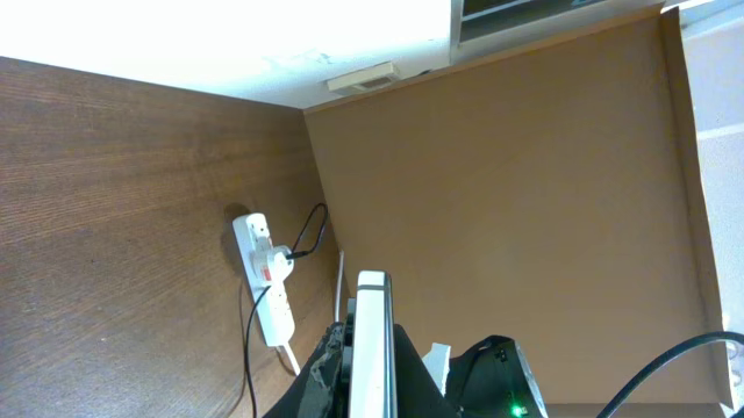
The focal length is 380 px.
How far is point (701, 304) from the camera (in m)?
0.792
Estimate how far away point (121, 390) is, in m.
0.343
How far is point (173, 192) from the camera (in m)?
0.457
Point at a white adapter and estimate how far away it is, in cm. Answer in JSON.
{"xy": [267, 265], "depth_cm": 53.6}
